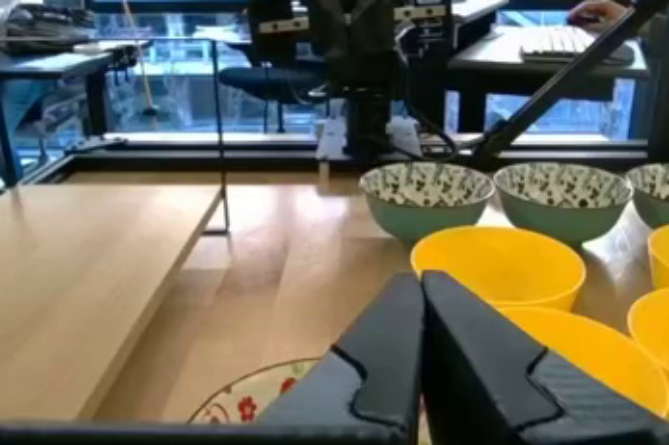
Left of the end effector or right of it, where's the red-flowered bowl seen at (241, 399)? left
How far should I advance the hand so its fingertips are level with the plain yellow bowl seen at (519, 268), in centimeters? 31.4
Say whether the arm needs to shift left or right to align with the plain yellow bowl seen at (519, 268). right
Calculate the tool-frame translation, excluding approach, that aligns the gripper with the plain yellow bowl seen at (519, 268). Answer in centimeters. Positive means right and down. 10.5, 15.4
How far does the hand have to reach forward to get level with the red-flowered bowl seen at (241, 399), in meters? 0.172
